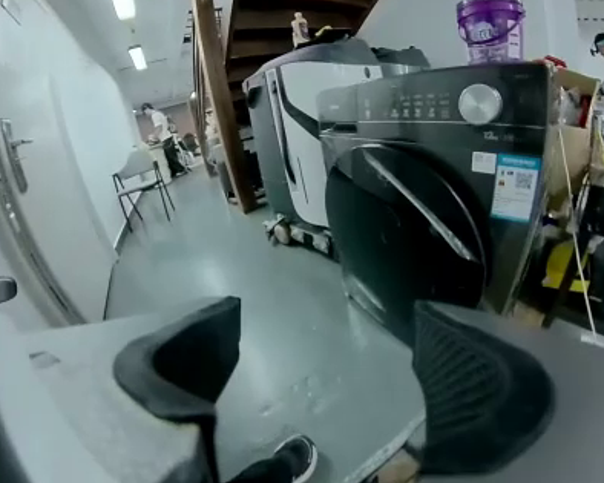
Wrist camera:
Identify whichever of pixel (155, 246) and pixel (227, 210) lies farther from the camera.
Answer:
Of pixel (155, 246) and pixel (227, 210), the one sitting further away is pixel (227, 210).
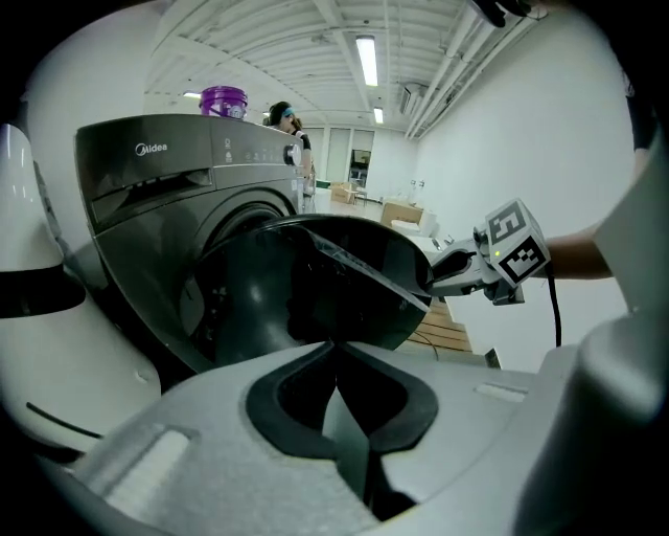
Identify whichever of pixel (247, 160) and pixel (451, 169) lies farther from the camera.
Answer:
Of pixel (247, 160) and pixel (451, 169), the one sitting further away is pixel (451, 169).
